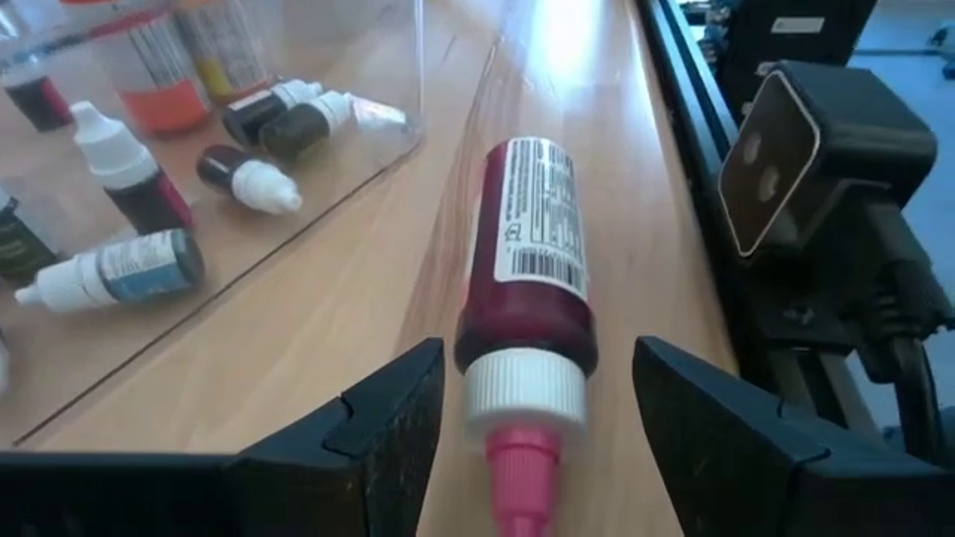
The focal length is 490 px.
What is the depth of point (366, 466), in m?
0.062
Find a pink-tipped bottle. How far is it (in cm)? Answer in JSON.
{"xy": [525, 348], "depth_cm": 10.8}
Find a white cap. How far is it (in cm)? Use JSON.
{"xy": [525, 385], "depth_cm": 10.2}
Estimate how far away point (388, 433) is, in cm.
6.9
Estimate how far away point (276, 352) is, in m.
0.148
